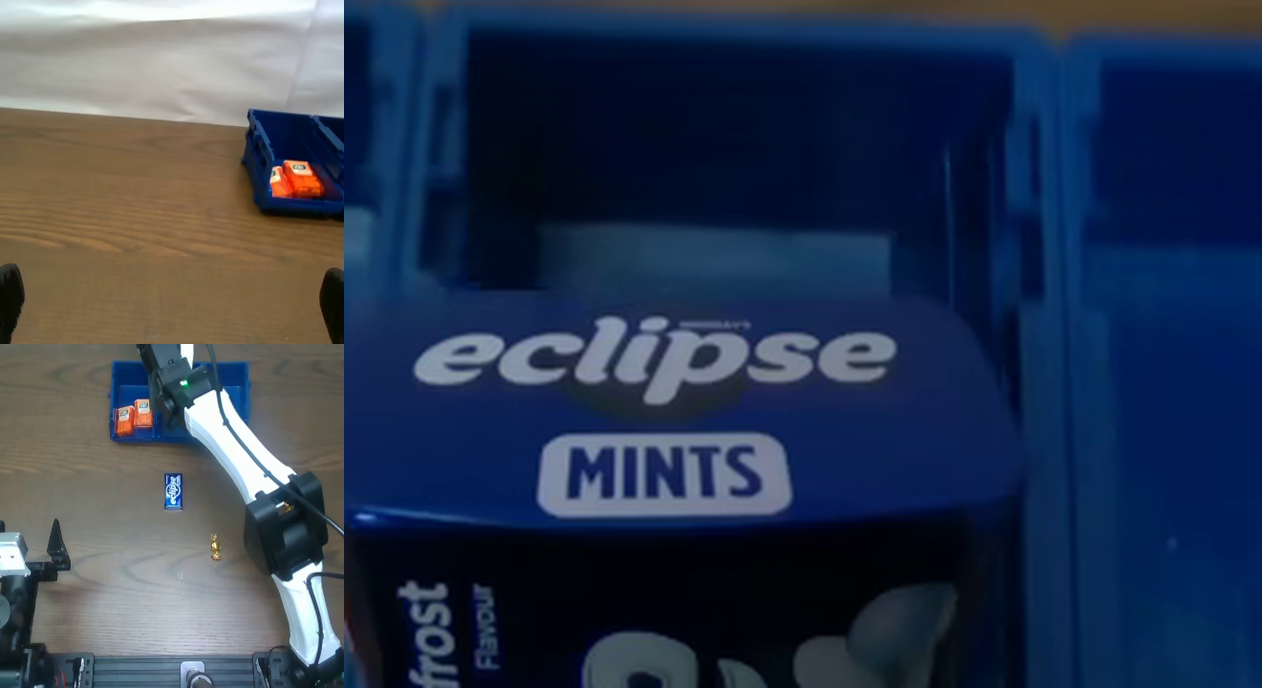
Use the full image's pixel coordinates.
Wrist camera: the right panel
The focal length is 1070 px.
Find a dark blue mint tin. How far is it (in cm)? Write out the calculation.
Position in the image: (661, 549)
Opposite edges: (348, 616), (974, 616)
Span in pixels = 974 − 348 = 626 px
True span ≈ 3.4 cm
Distance = focal length × true span ÷ span in pixels = 1070 × 3.4 ÷ 626 = 5.8 cm
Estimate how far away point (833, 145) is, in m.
0.200
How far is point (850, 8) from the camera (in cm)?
26.1
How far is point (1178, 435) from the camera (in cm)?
23.3
